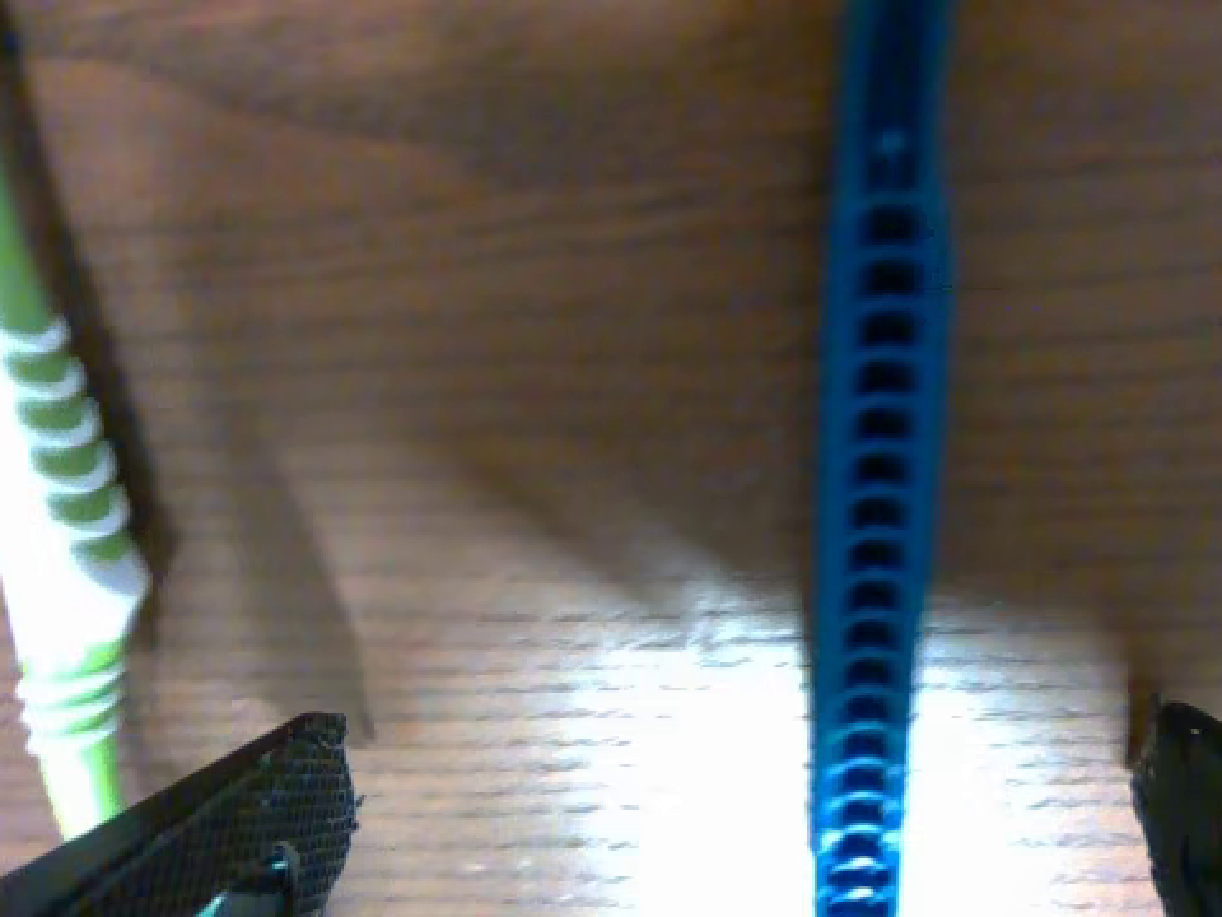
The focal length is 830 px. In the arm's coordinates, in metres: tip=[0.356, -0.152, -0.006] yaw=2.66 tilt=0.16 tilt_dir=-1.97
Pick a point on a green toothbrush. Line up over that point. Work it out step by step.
Green toothbrush: pixel (54, 510)
Spot straight below the gripper: (719, 737)
Error right in the picture: about -0.068 m
Error up in the picture: about 0.030 m
Picture right, in the arm's axes = (cos(yaw), sin(yaw)) = (cos(2.66), sin(2.66)) = (-0.886, 0.463)
Picture up, in the arm's axes = (-sin(yaw), cos(yaw)) = (-0.463, -0.886)
Move = error right * picture right + error up * picture up = -0.068 * (-0.886, 0.463) + 0.030 * (-0.463, -0.886) = (0.046, -0.058) m
Goal = tip + move = (0.356, -0.152) + (0.046, -0.058) = (0.402, -0.210) m
Length of the move = sqrt(0.046^2 + (-0.058)^2) = 0.074 m
Lined up before the move (within 0.02 m)? 0.074 >= 0.02, so no
